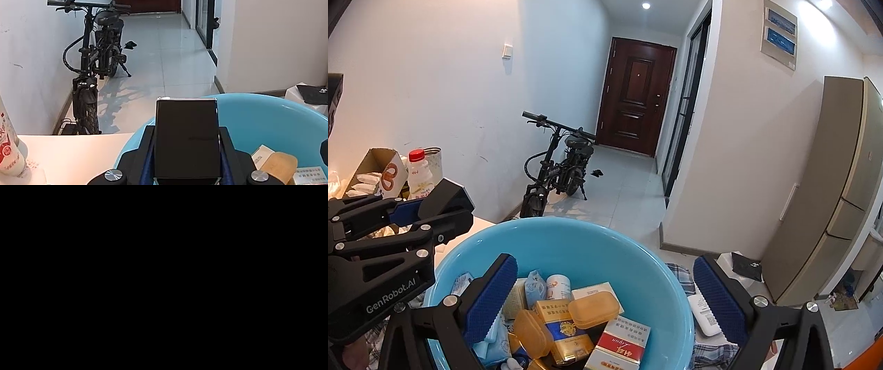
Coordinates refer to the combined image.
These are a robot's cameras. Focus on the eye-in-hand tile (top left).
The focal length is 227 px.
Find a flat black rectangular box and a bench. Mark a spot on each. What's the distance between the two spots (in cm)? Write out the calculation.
Flat black rectangular box: at (187, 141), depth ≈ 9.8 cm
Bench: at (74, 152), depth ≈ 37.1 cm
Gap in the image plane ≈ 23.6 cm
Depth gap = 37.1 - 9.8 = 27.3 cm
Distance = √(gap in the image plane² + depth gap²) = √(23.6² + 27.3²) = 36.1 cm
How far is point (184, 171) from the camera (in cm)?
9.0
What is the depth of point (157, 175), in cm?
9.0
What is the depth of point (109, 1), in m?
3.30
